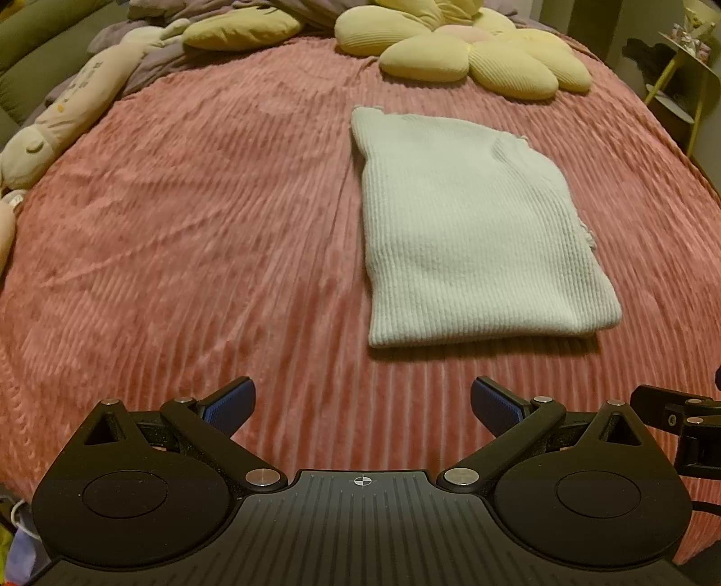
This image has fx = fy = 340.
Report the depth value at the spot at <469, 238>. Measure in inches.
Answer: Around 9.5 inches.
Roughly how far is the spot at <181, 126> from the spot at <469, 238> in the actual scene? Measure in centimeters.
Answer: About 48.1 centimeters.
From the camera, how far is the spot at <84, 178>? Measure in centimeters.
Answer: I'd estimate 40.0 centimeters.
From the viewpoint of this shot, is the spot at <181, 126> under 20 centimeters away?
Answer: No.
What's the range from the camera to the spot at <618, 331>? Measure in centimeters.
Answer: 23.7 centimeters, roughly.
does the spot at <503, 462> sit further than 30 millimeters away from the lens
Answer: Yes.
